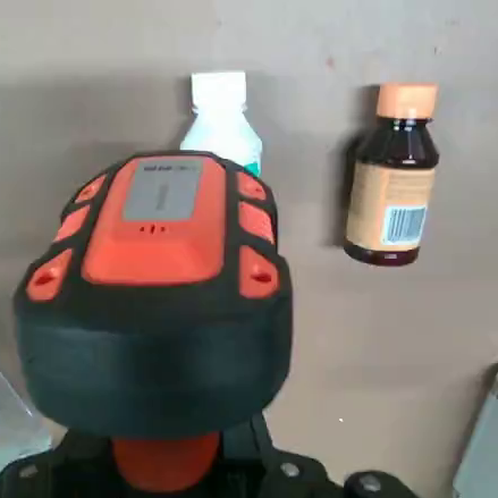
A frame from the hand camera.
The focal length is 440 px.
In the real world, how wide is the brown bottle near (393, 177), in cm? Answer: about 4.0 cm
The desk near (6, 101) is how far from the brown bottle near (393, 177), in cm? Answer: about 22.4 cm
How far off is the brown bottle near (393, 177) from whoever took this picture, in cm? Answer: about 23.5 cm
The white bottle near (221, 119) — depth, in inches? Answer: about 8.9 in
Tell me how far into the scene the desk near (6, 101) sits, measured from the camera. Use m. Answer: about 0.256 m
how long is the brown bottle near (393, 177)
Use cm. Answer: about 9.7 cm
